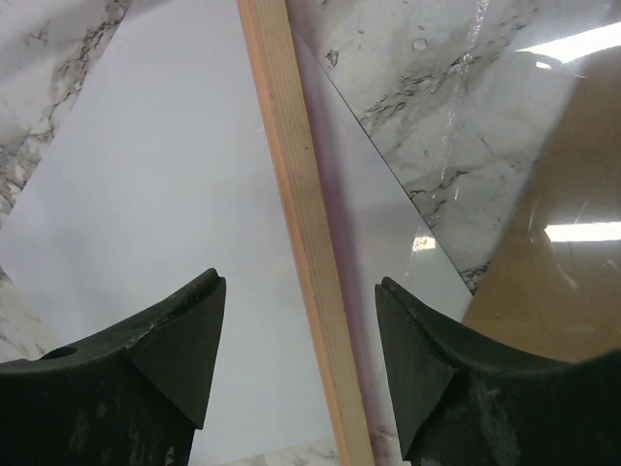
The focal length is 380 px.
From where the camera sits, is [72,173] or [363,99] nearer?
[363,99]

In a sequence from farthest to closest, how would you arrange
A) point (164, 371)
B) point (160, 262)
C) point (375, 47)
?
point (160, 262), point (375, 47), point (164, 371)

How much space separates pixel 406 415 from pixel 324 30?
0.166 meters

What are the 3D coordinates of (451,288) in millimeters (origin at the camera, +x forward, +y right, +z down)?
(196, 71, 27)

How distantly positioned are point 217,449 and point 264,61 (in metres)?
0.323

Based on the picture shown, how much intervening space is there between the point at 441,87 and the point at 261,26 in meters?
0.087

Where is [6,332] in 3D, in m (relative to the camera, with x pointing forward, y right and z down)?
(0.439, -0.359, 0.113)

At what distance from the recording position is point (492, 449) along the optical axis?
0.062 meters

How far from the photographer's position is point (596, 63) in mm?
142

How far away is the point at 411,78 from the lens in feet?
0.561

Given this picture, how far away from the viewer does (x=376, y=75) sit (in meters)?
0.177

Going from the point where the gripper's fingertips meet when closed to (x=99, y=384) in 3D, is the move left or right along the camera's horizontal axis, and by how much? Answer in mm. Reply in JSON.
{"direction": "left", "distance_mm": 32}

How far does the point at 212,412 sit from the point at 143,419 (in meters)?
0.267

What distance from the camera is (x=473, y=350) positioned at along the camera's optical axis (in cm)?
7.7

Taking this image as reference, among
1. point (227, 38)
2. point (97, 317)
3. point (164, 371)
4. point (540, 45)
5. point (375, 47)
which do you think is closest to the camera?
point (164, 371)

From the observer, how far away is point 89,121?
0.265 m

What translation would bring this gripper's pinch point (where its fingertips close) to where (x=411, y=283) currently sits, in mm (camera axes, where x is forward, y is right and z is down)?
(56, 59, 6)

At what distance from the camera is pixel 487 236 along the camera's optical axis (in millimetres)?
180

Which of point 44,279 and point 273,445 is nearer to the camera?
point 273,445

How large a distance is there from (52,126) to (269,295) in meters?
0.209

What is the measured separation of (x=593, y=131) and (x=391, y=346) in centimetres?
11.9

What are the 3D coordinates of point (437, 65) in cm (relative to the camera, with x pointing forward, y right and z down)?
(16.5, 5.4, -7.4)

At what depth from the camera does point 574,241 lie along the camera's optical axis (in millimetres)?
165

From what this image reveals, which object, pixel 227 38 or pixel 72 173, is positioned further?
pixel 72 173

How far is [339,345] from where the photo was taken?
221 mm

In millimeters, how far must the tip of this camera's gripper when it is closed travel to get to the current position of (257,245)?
96

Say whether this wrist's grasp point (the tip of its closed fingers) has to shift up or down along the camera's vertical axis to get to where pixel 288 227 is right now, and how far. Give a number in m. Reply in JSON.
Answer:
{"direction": "up", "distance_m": 0.024}
